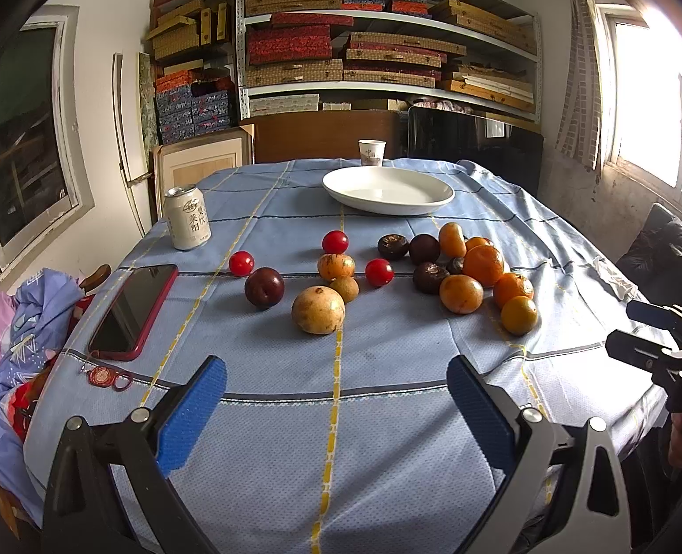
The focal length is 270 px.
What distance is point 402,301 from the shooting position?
27.2 cm

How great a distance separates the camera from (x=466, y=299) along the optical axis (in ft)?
0.77

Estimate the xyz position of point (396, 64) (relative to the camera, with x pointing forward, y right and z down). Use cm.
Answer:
(116.4, 32.0, -120.8)

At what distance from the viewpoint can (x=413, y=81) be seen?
1.20 m

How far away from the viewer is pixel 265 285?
250mm

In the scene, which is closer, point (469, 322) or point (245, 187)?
point (469, 322)

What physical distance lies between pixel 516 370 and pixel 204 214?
0.42 meters

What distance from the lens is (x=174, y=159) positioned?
1259mm

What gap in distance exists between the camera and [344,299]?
0.865ft

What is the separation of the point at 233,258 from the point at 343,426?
0.23 m

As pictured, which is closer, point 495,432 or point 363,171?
point 495,432

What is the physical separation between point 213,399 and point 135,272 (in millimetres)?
325

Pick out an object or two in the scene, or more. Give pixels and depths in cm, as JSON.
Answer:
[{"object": "blue tablecloth", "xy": [384, 434], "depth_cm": 14.5}, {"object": "can", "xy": [186, 217], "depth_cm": 33.4}, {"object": "dark plum", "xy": [264, 287], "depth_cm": 25.0}, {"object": "phone", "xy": [135, 310], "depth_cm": 24.2}, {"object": "white plate", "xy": [388, 190], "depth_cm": 55.0}, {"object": "tan round fruit", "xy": [318, 310], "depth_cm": 21.9}]

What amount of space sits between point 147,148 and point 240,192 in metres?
1.31

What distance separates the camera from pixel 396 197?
51.2 cm

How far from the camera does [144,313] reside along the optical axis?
240 millimetres

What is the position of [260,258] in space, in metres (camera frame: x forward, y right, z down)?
(0.342, -0.105, -0.024)
